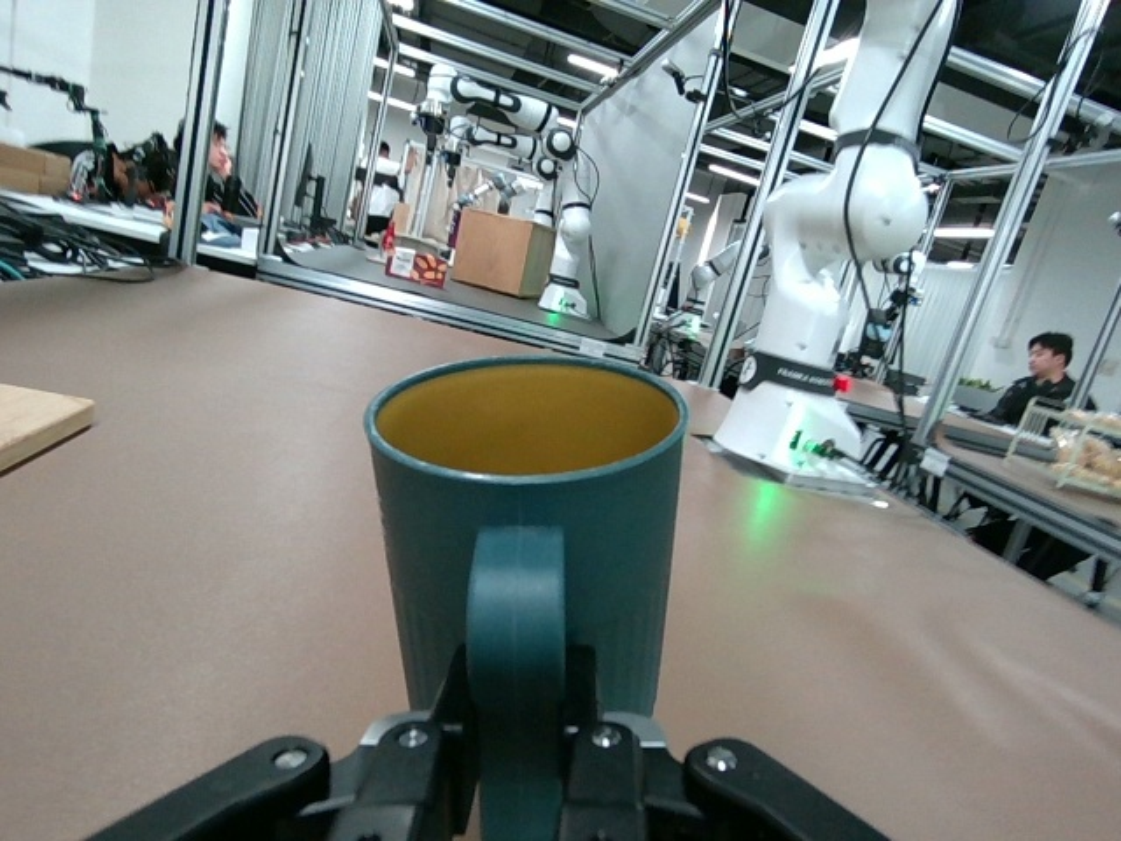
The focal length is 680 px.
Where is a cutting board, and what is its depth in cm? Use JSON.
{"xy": [37, 419], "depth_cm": 43.8}
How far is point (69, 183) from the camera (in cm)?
202.7
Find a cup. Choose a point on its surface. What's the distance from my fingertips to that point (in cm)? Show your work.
Where the fingertips would meet: at (523, 684), depth ≈ 16.4 cm
Cup: at (535, 459), depth ≈ 19.0 cm
Ahead = object depth − fingertip depth = 19.0 − 16.4 = 2.6 cm
Right of the fingertips ≈ 0.2 cm
Down from the fingertips ≈ -5.3 cm
Straight-line distance = √(ahead² + right² + down²) = √(2.6² + 0.2² + (-5.3)²) = 5.9 cm
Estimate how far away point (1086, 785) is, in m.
0.356
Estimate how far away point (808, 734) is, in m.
0.339
